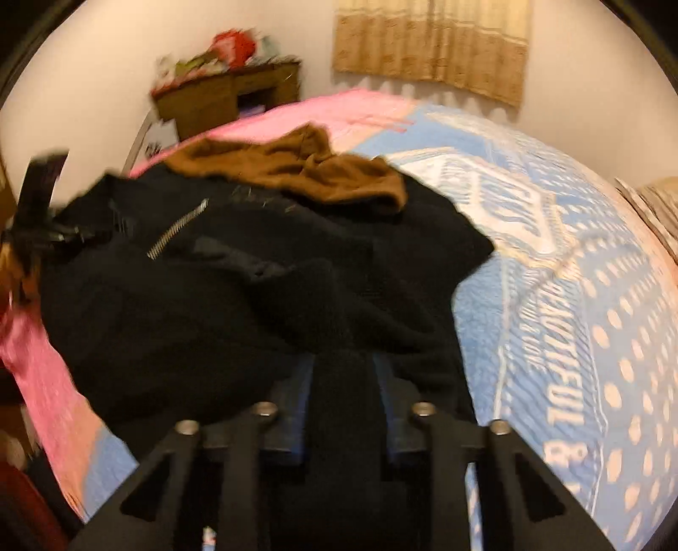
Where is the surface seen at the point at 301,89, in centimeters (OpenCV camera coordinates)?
(-34.5, -175.7, 173.2)

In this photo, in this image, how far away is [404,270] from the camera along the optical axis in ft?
0.55

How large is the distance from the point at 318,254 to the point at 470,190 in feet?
0.79

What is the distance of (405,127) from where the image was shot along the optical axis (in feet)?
1.61

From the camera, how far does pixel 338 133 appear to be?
424mm

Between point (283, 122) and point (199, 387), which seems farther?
point (283, 122)

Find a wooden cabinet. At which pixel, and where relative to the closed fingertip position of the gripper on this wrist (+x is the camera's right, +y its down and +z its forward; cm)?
[220, 101], offset (-75.1, -121.4, 103.2)

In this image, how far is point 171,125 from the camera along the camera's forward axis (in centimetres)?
117.8

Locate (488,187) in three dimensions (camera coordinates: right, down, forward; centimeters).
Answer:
(20.3, -14.6, 29.9)

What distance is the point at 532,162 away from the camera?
447mm

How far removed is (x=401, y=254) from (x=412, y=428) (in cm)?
13.1

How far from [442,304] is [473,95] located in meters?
1.96

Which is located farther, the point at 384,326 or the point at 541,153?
the point at 541,153

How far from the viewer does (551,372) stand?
0.14 meters

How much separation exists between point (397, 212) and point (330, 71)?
2.18 meters

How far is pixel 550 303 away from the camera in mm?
176

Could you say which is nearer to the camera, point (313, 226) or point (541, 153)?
point (313, 226)

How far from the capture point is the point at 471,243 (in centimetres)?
19.5

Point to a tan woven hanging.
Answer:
[432,46]
